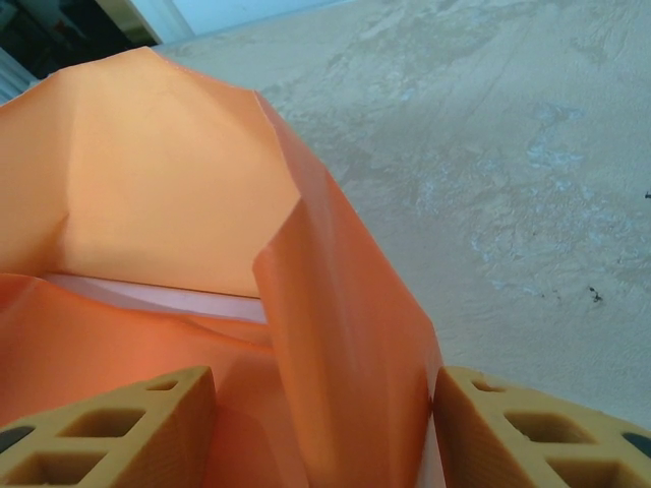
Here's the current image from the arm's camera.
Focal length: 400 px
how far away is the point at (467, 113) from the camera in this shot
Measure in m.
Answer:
Roughly 0.302 metres from the viewpoint.
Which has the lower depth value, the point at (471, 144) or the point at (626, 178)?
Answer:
The point at (626, 178) is the nearer one.
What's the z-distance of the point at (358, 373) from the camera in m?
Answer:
I'd estimate 0.068 metres.
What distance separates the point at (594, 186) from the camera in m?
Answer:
0.241 metres or so.
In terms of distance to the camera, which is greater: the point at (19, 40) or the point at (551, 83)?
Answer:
Probably the point at (19, 40).
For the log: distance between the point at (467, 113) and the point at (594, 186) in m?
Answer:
Just about 0.104 metres.
